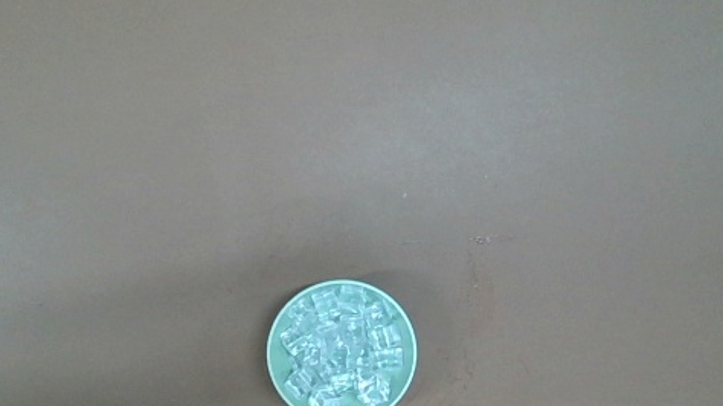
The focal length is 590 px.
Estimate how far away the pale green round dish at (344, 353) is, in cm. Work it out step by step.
Physical span ≈ 13.5 cm
Edges: (267, 353), (417, 353)
Span in pixels = 417 - 267 = 150 px
Depth = focal length · physical span / span in pixels = 590 · 13.5 / 150 = 53.1 cm
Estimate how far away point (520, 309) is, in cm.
58.0
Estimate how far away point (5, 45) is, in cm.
53.8
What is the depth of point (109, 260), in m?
0.56
